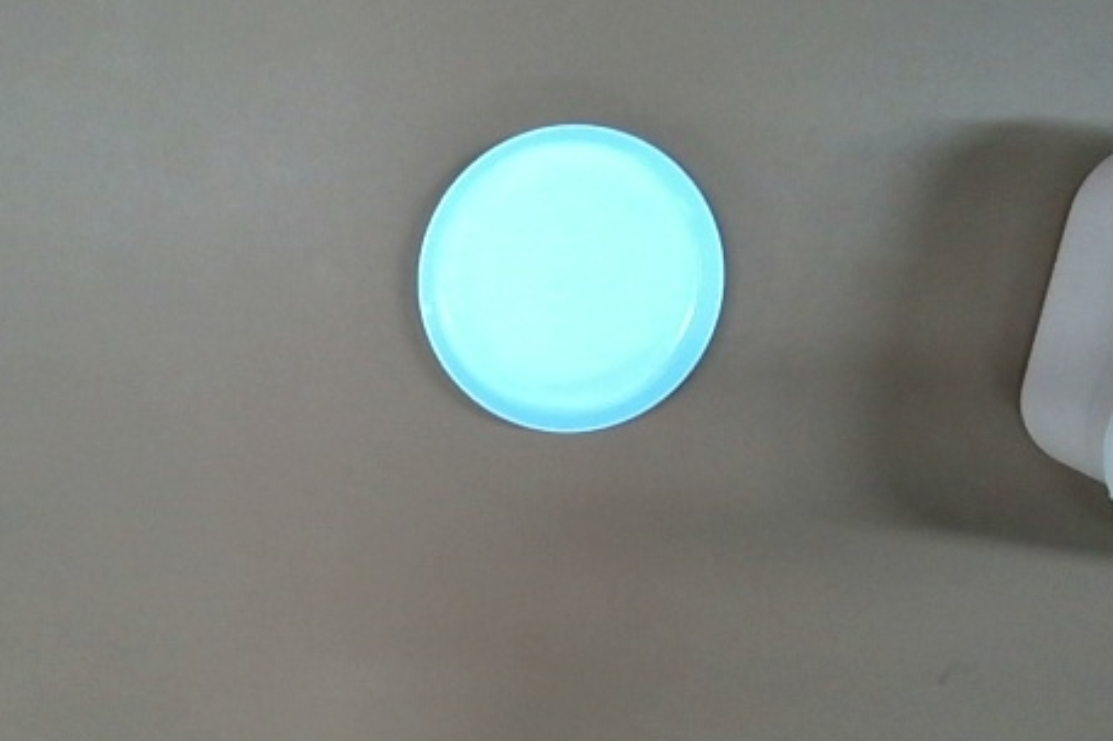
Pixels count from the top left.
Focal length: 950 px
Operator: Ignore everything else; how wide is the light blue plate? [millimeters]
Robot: 185 mm
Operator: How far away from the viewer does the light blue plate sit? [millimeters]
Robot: 583 mm
